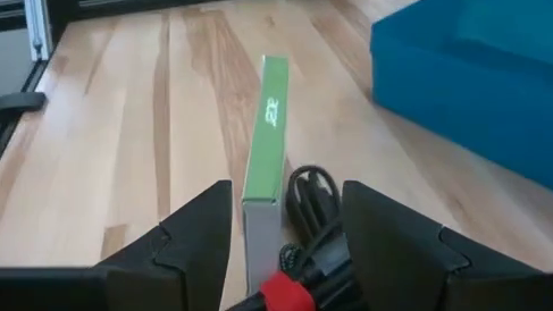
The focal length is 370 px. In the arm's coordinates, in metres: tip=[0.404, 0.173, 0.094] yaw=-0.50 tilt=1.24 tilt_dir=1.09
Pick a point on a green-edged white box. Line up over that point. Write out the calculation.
Green-edged white box: pixel (266, 164)
Spot straight below the gripper: (287, 302)
Gap right in the image ≈ -0.007 m
Gap up in the image ≈ 0.040 m
Image right, in the arm's axes = (cos(yaw), sin(yaw)) = (cos(-0.50), sin(-0.50)) = (0.878, -0.479)
Image up, in the arm's axes = (-sin(yaw), cos(yaw)) = (0.479, 0.878)
Move = gap right × image right + gap up × image up = -0.007 × (0.878, -0.479) + 0.040 × (0.479, 0.878) = (0.013, 0.038) m
Target = tip + move = (0.404, 0.173) + (0.013, 0.038) = (0.417, 0.211) m
Length of the move = √(0.013² + 0.038²) = 0.040 m
Lined up to begin with (within 0.02 m)? 0.040 ≥ 0.02, so no
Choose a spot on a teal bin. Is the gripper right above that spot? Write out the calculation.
Teal bin: pixel (495, 52)
Spot straight below the gripper: (287, 302)
Gap right in the image ≈ 0.233 m
Gap up in the image ≈ 0.271 m
Image right, in the arm's axes = (cos(yaw), sin(yaw)) = (cos(-0.50), sin(-0.50)) = (0.878, -0.479)
Image up, in the arm's axes = (-sin(yaw), cos(yaw)) = (0.479, 0.878)
Move = gap right × image right + gap up × image up = 0.233 × (0.878, -0.479) + 0.271 × (0.479, 0.878) = (0.334, 0.126) m
Target = tip + move = (0.404, 0.173) + (0.334, 0.126) = (0.738, 0.299) m
Length of the move = √(0.334² + 0.126²) = 0.357 m
Lined up (within 0.02 m)? 0.357 ≥ 0.02, so no
